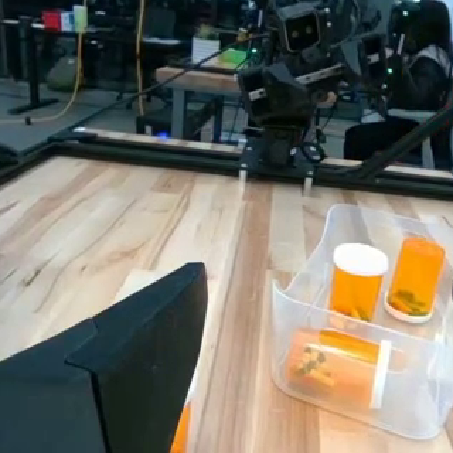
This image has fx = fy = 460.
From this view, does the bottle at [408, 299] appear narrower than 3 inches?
yes
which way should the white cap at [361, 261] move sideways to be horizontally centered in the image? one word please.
left
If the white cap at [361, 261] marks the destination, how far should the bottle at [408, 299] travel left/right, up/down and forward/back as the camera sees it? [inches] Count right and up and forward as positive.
(-2.0, 1.6, -1.8)
